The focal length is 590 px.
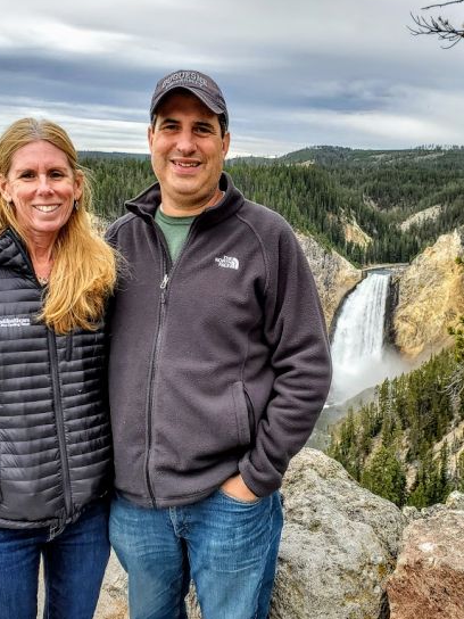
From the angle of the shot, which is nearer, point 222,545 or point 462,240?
point 222,545

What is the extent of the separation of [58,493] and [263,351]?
112 cm

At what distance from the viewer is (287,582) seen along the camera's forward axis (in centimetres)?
345

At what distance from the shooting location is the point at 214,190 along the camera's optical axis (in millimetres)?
2757

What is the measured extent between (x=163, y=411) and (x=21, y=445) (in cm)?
63

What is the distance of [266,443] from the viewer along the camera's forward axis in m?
2.54

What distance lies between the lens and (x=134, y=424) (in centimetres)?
268

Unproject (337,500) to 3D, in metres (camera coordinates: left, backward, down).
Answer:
(-0.74, -4.06, 1.34)

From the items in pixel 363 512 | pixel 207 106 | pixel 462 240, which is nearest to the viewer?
pixel 207 106

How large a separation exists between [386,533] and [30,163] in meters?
3.04

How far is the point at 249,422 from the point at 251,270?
0.68m

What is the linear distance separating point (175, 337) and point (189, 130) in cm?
91

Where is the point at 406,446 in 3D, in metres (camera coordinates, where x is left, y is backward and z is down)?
(-12.05, -39.85, 9.45)

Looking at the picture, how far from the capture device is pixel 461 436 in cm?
3581

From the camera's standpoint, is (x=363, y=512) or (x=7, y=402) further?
(x=363, y=512)

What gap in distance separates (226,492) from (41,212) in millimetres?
1489

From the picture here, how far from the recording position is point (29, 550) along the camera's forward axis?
267 centimetres

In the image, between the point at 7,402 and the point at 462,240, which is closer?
the point at 7,402

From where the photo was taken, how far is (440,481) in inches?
1054

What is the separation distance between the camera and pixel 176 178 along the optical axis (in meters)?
2.60

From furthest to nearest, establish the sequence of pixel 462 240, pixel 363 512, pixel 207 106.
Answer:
pixel 462 240 > pixel 363 512 > pixel 207 106

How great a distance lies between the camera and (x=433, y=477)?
1072 inches

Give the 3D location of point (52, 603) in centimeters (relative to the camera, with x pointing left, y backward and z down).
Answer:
(88, -288, 145)
